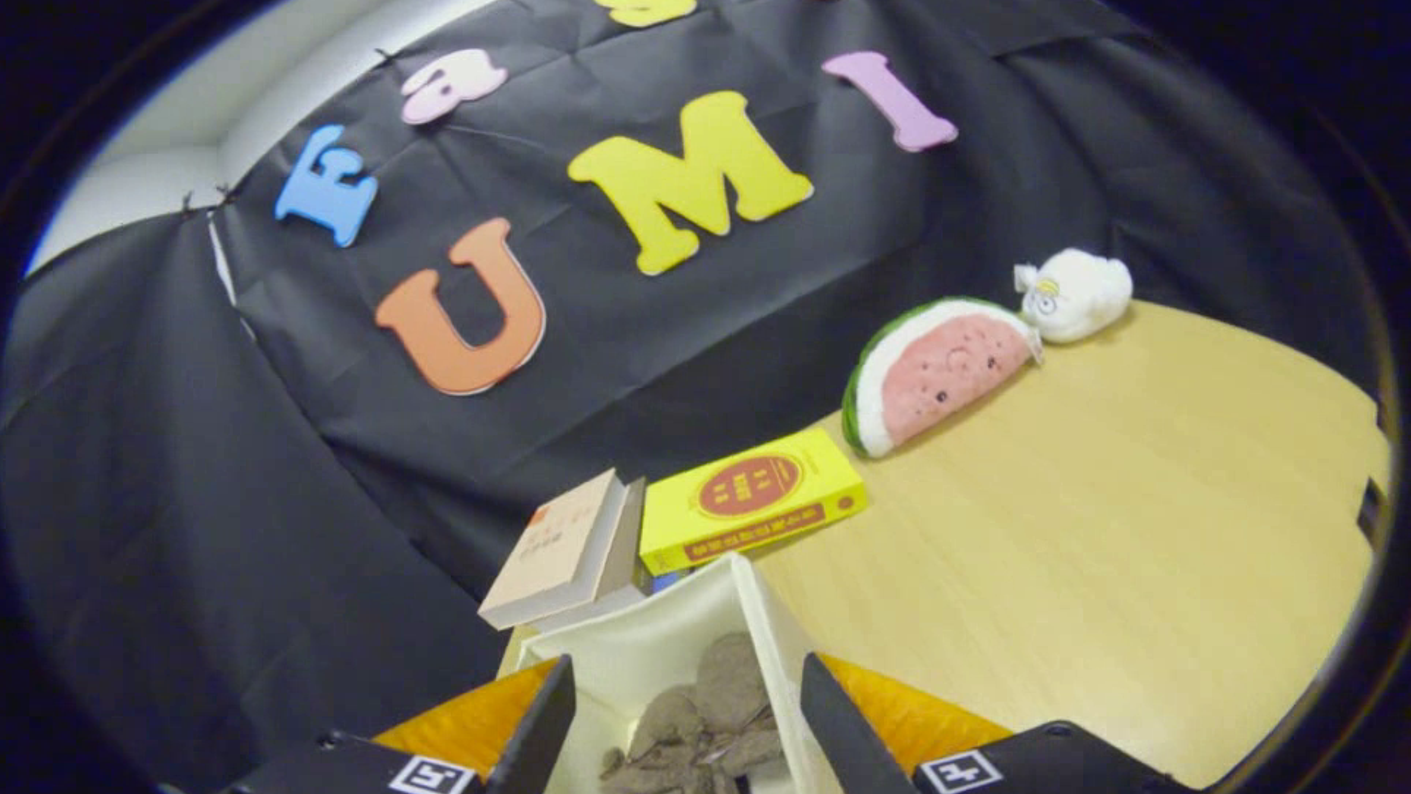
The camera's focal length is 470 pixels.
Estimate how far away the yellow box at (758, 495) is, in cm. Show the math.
Real size ~ 27.0 cm
Edges: (641, 536), (851, 464)
Size in pixels = sqrt((851 - 641)**2 + (536 - 464)**2) = 222 px
Distance = focal length * real size / size in pixels = 470 * 27.0 / 222 = 57.2 cm
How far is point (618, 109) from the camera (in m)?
0.610
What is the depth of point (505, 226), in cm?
70.8
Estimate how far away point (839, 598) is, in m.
0.417
